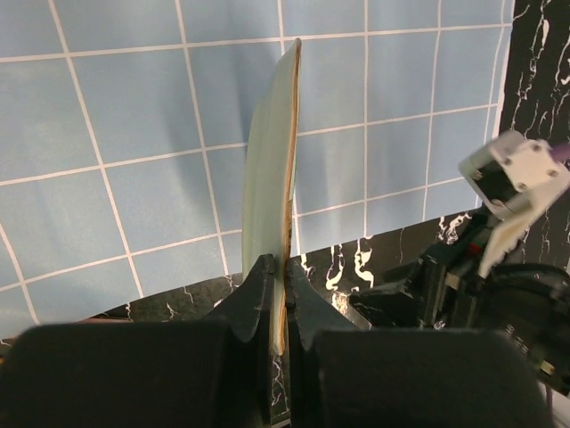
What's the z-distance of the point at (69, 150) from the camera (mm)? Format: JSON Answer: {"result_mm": 264}
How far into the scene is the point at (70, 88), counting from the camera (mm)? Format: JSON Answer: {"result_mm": 251}
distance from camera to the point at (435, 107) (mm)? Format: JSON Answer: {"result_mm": 370}
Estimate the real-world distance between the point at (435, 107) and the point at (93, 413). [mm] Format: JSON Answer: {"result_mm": 407}
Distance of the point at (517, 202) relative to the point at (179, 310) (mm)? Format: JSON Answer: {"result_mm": 301}
